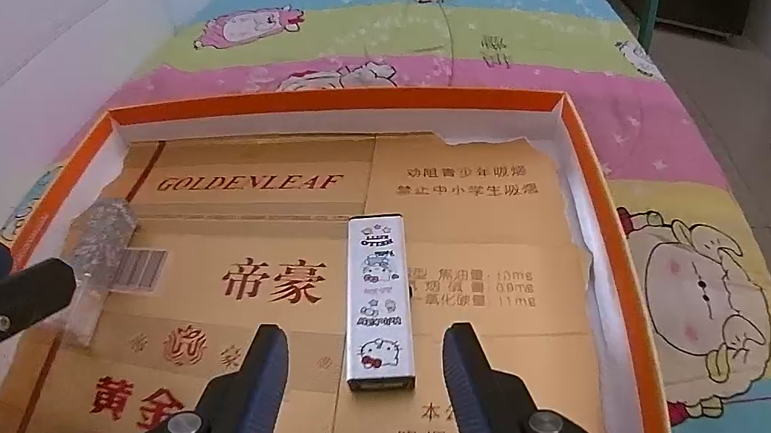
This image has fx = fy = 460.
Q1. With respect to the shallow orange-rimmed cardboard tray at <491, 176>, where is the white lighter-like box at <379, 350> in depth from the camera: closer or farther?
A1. Closer.

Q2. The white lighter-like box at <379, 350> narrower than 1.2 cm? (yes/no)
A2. No.

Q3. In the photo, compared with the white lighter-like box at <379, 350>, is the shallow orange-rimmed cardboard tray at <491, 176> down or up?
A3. Up.

